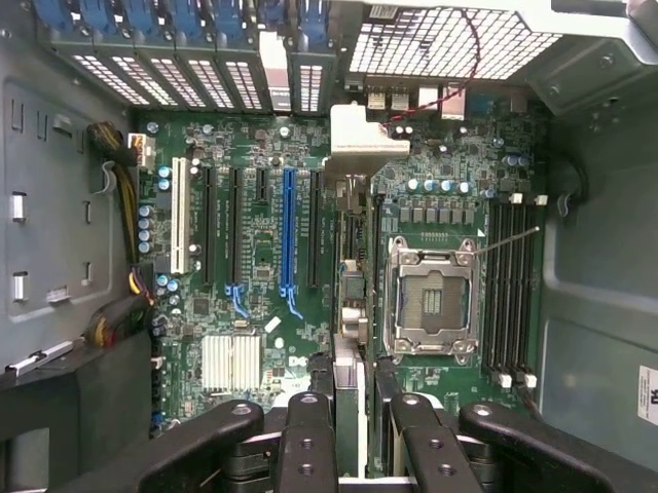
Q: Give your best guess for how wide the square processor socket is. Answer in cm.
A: 7.5 centimeters
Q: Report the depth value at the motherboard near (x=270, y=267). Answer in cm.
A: 31.4 centimeters
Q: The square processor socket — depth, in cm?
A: 32.0 centimeters
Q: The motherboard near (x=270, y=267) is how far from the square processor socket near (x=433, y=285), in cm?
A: 12.8 centimeters
